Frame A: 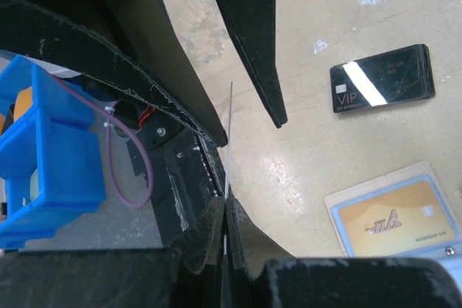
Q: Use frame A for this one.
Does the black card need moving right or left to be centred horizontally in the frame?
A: left
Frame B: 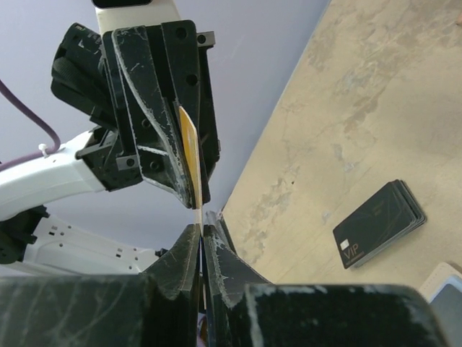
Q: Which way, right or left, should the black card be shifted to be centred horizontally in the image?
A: left
